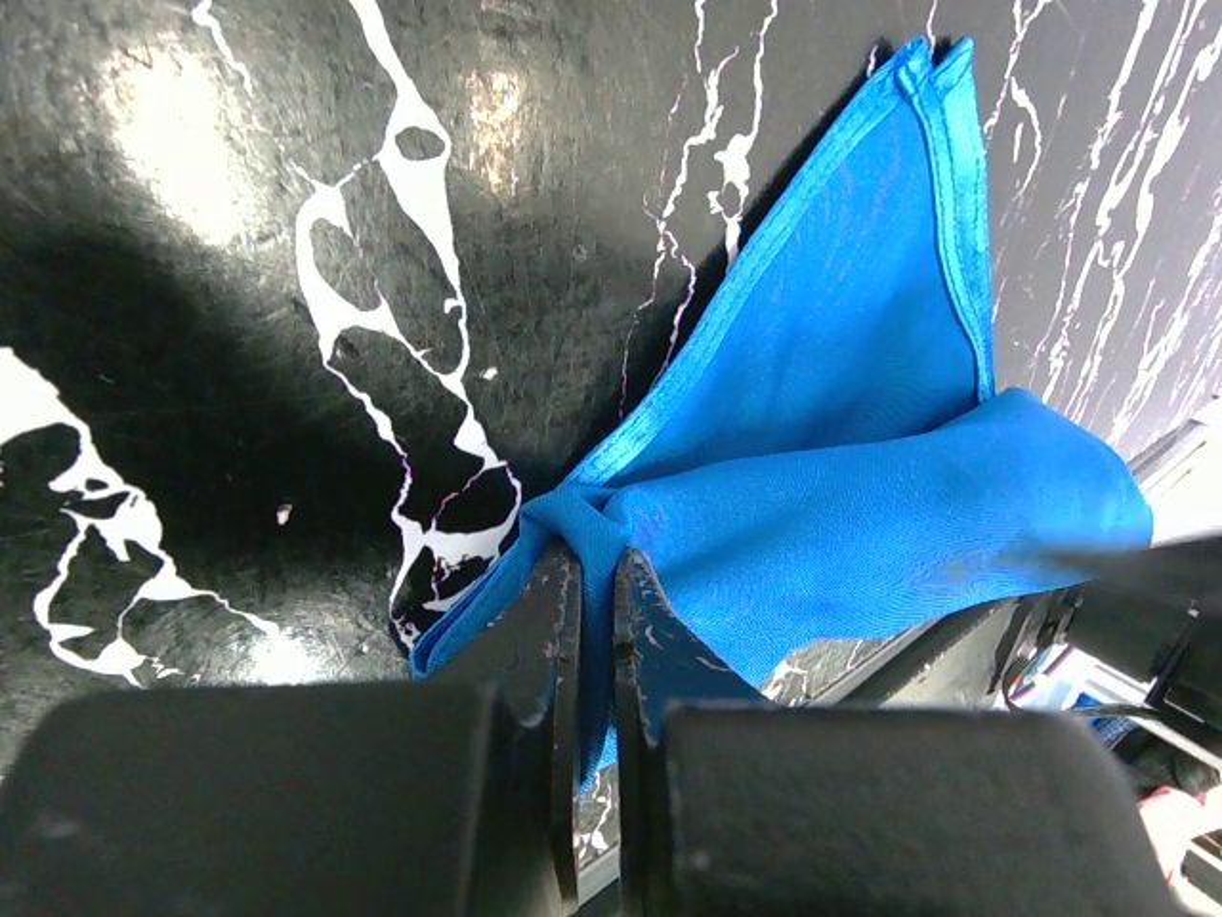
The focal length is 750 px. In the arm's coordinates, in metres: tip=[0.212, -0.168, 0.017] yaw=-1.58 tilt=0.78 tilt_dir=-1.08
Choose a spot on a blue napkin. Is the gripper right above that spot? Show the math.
Blue napkin: at (825, 476)
Where the gripper would land: (570, 537)
Error right in the picture ≈ 0.059 m
Error up in the picture ≈ 0.003 m
Picture right, in the arm's axes = (cos(yaw), sin(yaw)) = (cos(-1.58), sin(-1.58)) = (-0.009, -1.000)
Picture up, in the arm's axes = (-sin(yaw), cos(yaw)) = (1.000, -0.009)
Move = error right · picture right + error up · picture up = 0.059 · (-0.009, -1.000) + 0.003 · (1.000, -0.009) = (0.002, -0.059) m
New position = tip + move = (0.212, -0.168) + (0.002, -0.059) = (0.214, -0.227) m
Distance to move = √(0.002² + (-0.059)²) = 0.059 m
Lined up (within 0.02 m)? 0.059 ≥ 0.02, so no
